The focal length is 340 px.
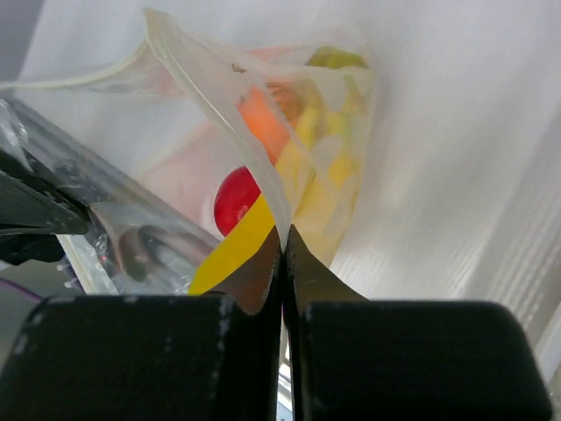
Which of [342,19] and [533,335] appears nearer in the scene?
[533,335]

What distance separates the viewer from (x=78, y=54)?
0.461m

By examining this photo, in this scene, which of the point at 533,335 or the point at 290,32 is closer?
the point at 533,335

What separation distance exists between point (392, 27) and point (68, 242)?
0.321m

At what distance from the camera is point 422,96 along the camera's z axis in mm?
309

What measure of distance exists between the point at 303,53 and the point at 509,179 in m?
0.223

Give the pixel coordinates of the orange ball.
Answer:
[264, 127]

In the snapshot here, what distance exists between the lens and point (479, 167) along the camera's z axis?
0.291 meters

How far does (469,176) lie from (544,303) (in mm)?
121

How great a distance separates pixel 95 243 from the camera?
0.546 feet

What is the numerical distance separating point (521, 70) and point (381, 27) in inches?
5.01

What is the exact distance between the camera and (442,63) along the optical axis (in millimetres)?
303

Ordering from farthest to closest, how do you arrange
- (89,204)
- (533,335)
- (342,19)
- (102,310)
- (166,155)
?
(166,155) → (342,19) → (533,335) → (89,204) → (102,310)

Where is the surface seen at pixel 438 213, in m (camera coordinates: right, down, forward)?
(0.137, 0.008, 0.303)

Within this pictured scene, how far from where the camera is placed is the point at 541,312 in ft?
0.897

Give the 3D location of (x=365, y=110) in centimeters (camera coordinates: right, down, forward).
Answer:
(7.6, -9.0, 32.3)

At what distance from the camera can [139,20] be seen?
41.9 centimetres

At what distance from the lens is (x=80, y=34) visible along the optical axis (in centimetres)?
46.2
